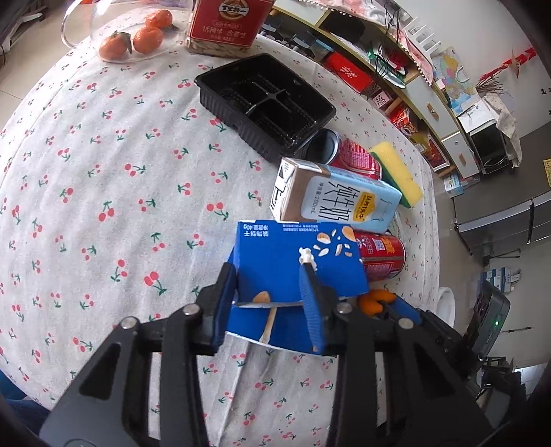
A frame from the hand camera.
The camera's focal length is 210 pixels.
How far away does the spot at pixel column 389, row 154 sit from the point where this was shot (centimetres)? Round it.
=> 21 centimetres
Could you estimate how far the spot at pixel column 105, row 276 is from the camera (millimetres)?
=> 118 millimetres
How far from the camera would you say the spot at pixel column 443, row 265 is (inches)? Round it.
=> 39 inches
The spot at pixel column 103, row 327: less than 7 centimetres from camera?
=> no
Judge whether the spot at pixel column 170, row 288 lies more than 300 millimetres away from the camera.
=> no
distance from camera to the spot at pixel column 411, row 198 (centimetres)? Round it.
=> 22 centimetres
